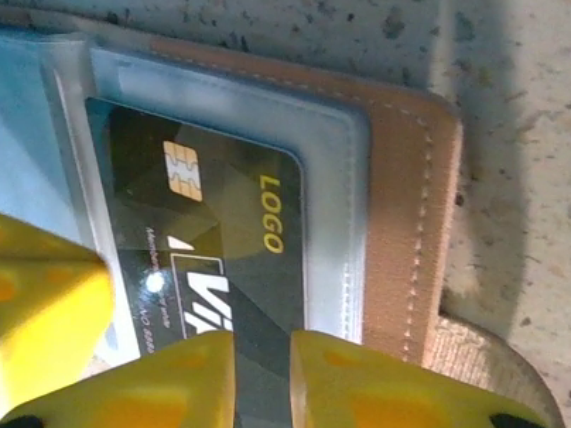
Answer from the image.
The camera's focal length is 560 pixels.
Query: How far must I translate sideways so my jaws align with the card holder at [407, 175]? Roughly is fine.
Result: 0.02 meters right.
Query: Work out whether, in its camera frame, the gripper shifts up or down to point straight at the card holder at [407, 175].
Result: Up.
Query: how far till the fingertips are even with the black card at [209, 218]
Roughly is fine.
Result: 0.02 meters.
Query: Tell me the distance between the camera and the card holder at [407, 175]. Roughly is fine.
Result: 0.08 meters.
